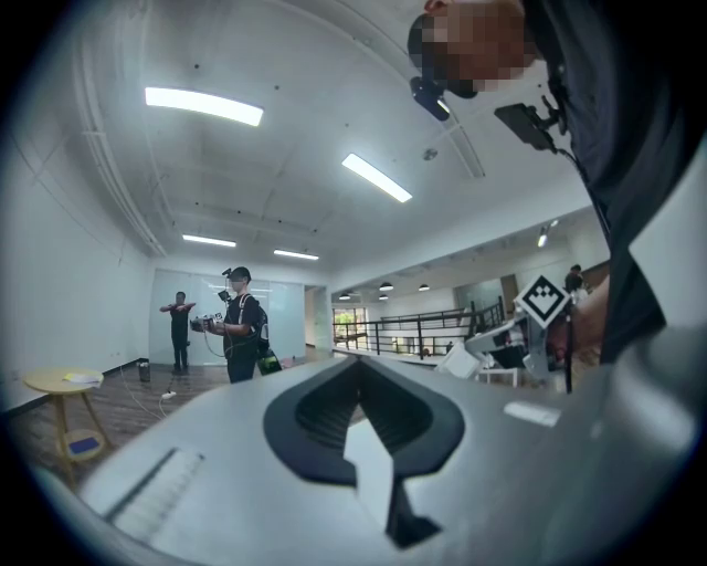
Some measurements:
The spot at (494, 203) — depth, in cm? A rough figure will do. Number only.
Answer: 219
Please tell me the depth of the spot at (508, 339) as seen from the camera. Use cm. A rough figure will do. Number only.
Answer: 20
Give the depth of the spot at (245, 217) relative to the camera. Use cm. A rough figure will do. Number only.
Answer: 336
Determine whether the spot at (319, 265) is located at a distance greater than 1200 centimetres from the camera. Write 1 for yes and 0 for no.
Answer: 0
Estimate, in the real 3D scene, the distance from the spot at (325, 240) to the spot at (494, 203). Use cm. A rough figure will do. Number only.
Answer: 409
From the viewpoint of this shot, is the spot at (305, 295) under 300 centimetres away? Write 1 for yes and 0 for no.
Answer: 0
